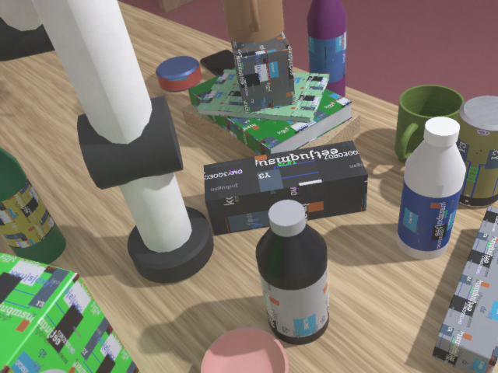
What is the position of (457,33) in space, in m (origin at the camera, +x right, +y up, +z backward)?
(1.007, 0.740, -2.212)

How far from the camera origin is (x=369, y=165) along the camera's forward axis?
2.110 ft

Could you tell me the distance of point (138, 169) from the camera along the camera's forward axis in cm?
43.6

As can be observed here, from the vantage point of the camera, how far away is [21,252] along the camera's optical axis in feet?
1.851

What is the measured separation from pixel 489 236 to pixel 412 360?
156 mm

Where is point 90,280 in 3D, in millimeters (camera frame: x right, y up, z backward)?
(-193, -115, -557)

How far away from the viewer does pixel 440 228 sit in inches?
18.91

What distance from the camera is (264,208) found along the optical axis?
56.0cm

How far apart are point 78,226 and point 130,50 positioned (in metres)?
0.333

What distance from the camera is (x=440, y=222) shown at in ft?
1.553

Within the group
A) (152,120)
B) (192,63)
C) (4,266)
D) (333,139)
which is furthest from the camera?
(192,63)

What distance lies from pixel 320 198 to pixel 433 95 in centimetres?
23.1

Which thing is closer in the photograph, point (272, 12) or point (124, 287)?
point (124, 287)

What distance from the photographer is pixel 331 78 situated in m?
0.740

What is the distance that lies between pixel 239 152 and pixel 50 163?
1.032ft

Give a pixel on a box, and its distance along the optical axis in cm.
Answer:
[264,74], 62.0 cm

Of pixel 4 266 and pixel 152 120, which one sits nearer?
pixel 4 266

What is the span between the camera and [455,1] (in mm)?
2484
